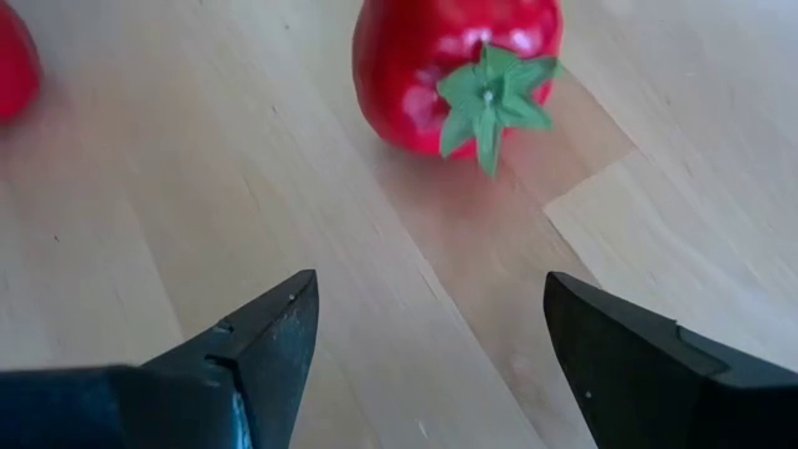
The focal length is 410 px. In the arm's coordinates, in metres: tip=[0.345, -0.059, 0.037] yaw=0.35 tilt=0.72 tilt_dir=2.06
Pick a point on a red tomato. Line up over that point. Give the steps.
Red tomato: pixel (20, 70)
Going straight down, the gripper lands at: (442, 315)
Error right in the image ≈ -0.177 m
Error up in the image ≈ 0.103 m
Image right, in the arm's axes = (cos(yaw), sin(yaw)) = (cos(0.35), sin(0.35)) = (0.939, 0.343)
Image up, in the arm's axes = (-sin(yaw), cos(yaw)) = (-0.343, 0.939)
Move = error right * image right + error up * image up = -0.177 * (0.939, 0.343) + 0.103 * (-0.343, 0.939) = (-0.202, 0.036) m
New position = tip + move = (0.345, -0.059) + (-0.202, 0.036) = (0.143, -0.023) m
Length of the move = sqrt((-0.202)^2 + 0.036^2) = 0.205 m
Lined up before the move (within 0.02 m)? 0.205 >= 0.02, so no
